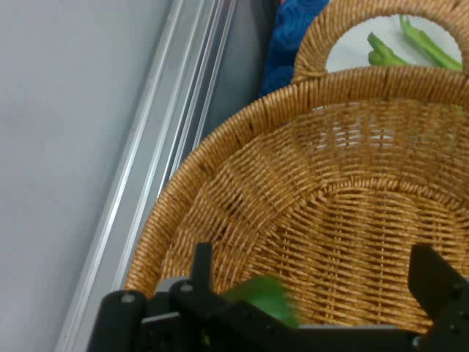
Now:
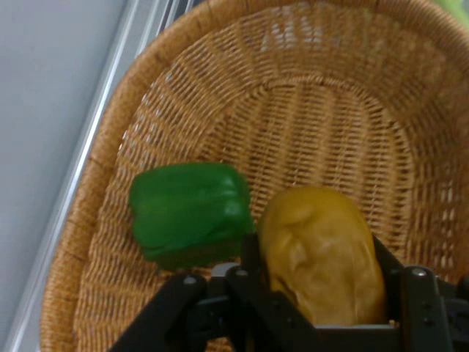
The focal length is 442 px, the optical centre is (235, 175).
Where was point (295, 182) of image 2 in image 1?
[381, 321]
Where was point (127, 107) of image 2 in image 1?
[166, 231]
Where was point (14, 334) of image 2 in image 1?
out of view
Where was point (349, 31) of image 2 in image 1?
[433, 131]
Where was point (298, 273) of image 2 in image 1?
out of view
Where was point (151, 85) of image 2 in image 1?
[193, 200]
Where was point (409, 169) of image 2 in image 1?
out of view
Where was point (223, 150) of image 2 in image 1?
[280, 275]
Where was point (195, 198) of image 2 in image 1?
out of view
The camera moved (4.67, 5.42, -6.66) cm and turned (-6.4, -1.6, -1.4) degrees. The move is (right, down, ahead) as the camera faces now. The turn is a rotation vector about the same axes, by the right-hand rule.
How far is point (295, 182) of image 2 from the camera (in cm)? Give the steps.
Same point in image 1: (381, 321)
Lens distortion: small
Without the rotation = (381, 321) rotated by (6.4, 1.6, 1.4) degrees = (387, 273)
Parallax in x = 387 - 295 = 92 px
Pixels from centre = 387 - 235 = 152 px
Depth = (focal length × move right - pixels from centre × move ahead) / parallax = (442 × 4.67 - 152 × (-6.66)) / 92 = (2064.14 - (-1012.32)) / 92 = 3076.46 / 92 = 33.4 cm
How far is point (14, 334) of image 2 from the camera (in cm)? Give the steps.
Same point in image 1: out of view, so can't triangulate
Depth by eye ≈ 40.1 cm
